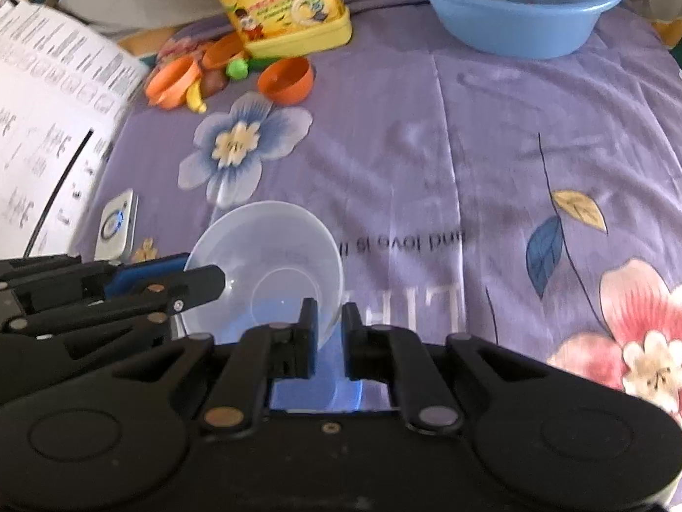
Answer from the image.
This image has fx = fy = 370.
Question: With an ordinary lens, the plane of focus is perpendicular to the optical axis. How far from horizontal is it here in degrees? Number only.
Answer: 30

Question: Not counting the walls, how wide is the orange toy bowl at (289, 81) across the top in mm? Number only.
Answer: 58

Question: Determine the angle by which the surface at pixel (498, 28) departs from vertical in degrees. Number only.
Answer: 24

